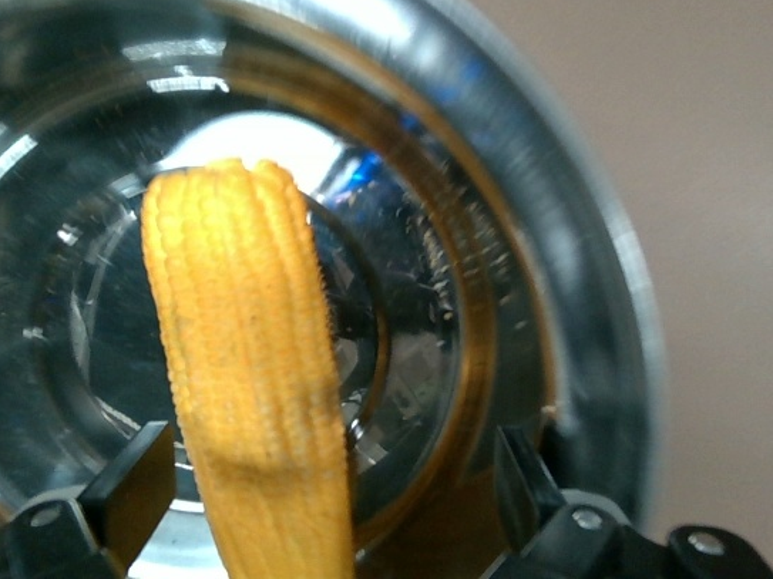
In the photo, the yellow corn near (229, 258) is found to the left of the gripper.
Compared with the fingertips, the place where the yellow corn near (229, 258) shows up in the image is higher.
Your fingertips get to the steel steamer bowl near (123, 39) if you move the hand 2.5 inches left, 4.6 inches up and 0.3 inches forward.
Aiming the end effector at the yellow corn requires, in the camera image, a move up.
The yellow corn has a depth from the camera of 5.9 inches.
